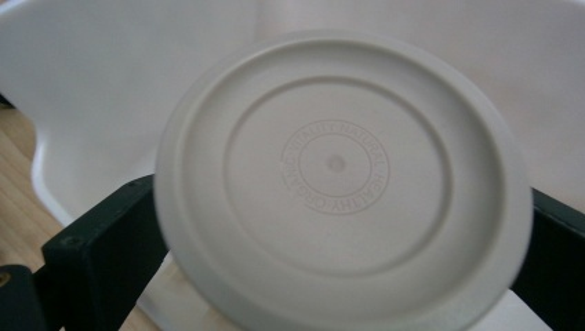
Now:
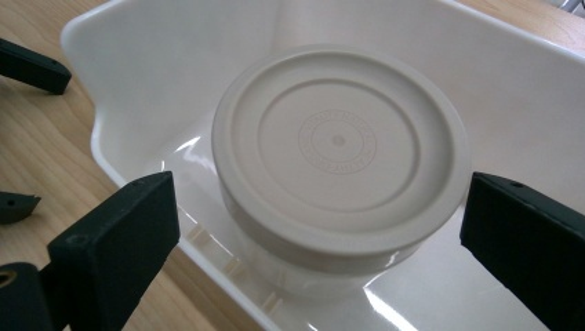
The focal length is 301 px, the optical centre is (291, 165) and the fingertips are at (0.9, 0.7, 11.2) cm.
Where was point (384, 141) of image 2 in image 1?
[400, 162]
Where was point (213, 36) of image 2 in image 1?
[179, 28]
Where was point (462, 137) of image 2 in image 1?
[513, 152]
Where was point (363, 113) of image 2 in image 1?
[369, 123]
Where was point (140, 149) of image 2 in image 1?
[92, 179]
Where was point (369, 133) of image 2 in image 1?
[378, 150]
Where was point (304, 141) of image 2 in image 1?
[288, 167]
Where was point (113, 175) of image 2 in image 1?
[61, 216]
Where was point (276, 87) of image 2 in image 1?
[251, 91]
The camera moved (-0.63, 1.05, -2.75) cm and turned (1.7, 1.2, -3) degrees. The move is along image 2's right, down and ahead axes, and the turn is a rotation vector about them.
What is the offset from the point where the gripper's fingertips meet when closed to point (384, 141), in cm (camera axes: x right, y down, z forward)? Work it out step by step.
Match in image 1: (400, 162)
Lens distortion: small
Without the rotation = (400, 162) rotated by (-1.7, -1.2, 3) degrees = (393, 176)
Parallax in y = 176 − 141 = 35 px
Pixels from centre = 176 − 165 = 11 px
Depth = (focal length × move down − pixels from centre × move ahead) ÷ parallax = (301 × 1.05 − 11 × (-2.75)) ÷ 35 = (316.05 − (-30.25)) ÷ 35 = 346.3 ÷ 35 = 9.9 cm
Right of the camera = (x − centre x) × depth ÷ focal length = (384 − 291) × 9.9 ÷ 301 = 3.1 cm
Down from the camera = (y − centre y) × depth ÷ focal length = (141 − 165) × 9.9 ÷ 301 = -0.8 cm
Offset = (right, down, depth) − fingertips = (3.1, -0.8, 9.9) − (0.9, 0.7, 11.2) = (2.2, -1.5, -1.3) cm
Would the fingertips close on that exact spot? maybe
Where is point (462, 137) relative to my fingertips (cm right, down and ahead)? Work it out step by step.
Match in image 1: (513, 152)
Lens distortion: small
Without the rotation = (513, 152) rotated by (-1.7, -1.2, 3) degrees = (503, 172)
Parallax in x = 503 − 462 = 41 px
Pixels from centre = 503 − 291 = 212 px
Depth = (focal length × move right − pixels from centre × move ahead) ÷ parallax = (301 × (-0.63) − 212 × (-2.75)) ÷ 41 = (-189.63 − (-583)) ÷ 41 = 393.37 ÷ 41 = 9.6 cm
Right of the camera = (x − centre x) × depth ÷ focal length = (462 − 291) × 9.6 ÷ 301 = 5.5 cm
Down from the camera = (y − centre y) × depth ÷ focal length = (137 − 165) × 9.6 ÷ 301 = -0.9 cm
Offset = (right, down, depth) − fingertips = (5.5, -0.9, 9.6) − (0.9, 0.7, 11.2) = (4.6, -1.6, -1.6) cm
Would the fingertips close on that exact spot? no
